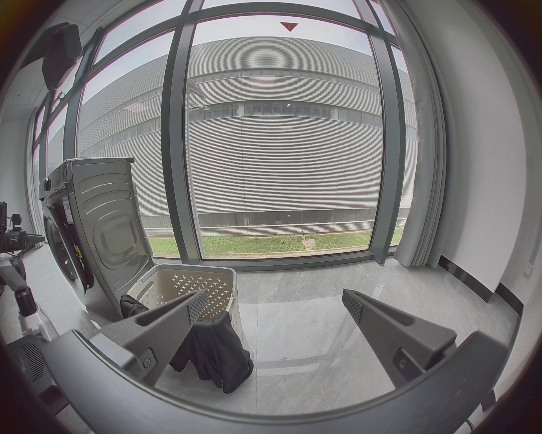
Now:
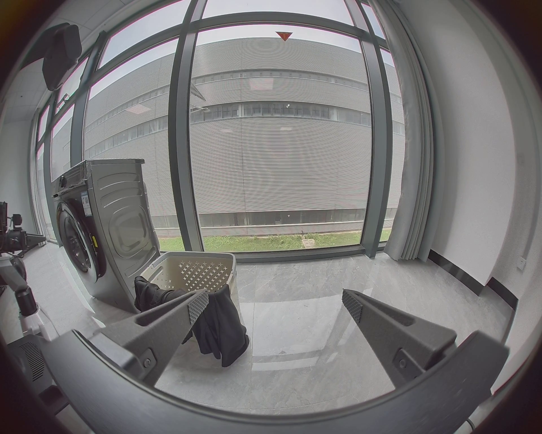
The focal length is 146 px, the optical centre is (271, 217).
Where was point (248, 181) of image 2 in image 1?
[249, 181]
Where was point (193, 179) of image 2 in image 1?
[190, 179]
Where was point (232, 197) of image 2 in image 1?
[232, 200]
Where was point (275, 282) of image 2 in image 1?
[279, 293]
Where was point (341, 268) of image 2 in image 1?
[350, 276]
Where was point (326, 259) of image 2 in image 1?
[333, 267]
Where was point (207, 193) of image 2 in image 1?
[204, 193]
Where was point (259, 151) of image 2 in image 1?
[262, 148]
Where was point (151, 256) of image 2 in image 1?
[142, 266]
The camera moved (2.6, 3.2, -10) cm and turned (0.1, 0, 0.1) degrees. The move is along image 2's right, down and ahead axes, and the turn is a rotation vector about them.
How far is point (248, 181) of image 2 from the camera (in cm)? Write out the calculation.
Match in image 1: (249, 181)
Lens distortion: small
Corrected for the turn = (249, 181) rotated by (-0.1, 0, -0.1) degrees = (249, 181)
Parallax in x = 249 - 248 = 1 px, too small to triangulate
Estimated depth ≈ 101.6 cm
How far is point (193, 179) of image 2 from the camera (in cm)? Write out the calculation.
Match in image 1: (190, 179)
Lens distortion: too large to triangulate
Estimated depth ≈ 98.5 cm
